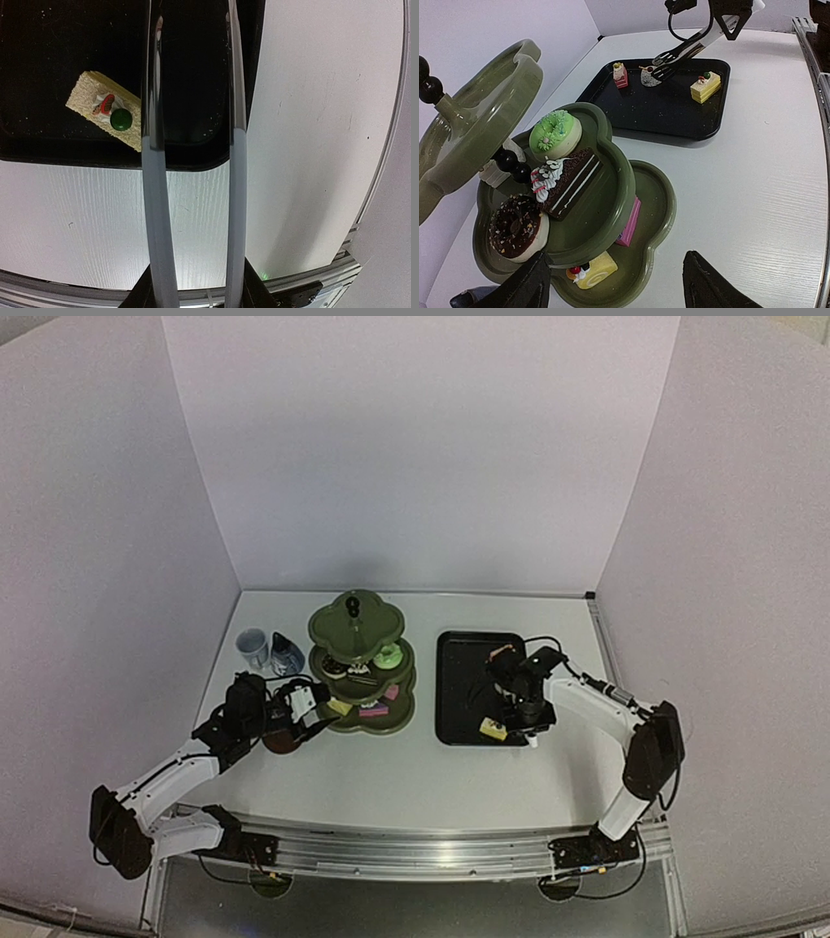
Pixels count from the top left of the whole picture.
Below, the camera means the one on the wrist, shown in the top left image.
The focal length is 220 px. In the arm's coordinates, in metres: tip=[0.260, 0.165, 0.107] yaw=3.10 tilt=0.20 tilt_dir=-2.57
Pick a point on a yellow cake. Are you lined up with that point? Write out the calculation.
Yellow cake: at (109, 110)
Where the gripper would land: (179, 170)
Error right in the image ≈ -0.046 m
Error up in the image ≈ 0.063 m
Image right, in the arm's axes = (cos(yaw), sin(yaw)) = (cos(3.10), sin(3.10)) = (-0.999, 0.042)
Image up, in the arm's axes = (-sin(yaw), cos(yaw)) = (-0.042, -0.999)
Move = error right × image right + error up × image up = -0.046 × (-0.999, 0.042) + 0.063 × (-0.042, -0.999) = (0.043, -0.065) m
Target = tip + move = (0.260, 0.165) + (0.043, -0.065) = (0.303, 0.100) m
Length of the move = √(0.043² + (-0.065)²) = 0.078 m
Lined up (within 0.02 m)? 0.078 ≥ 0.02, so no
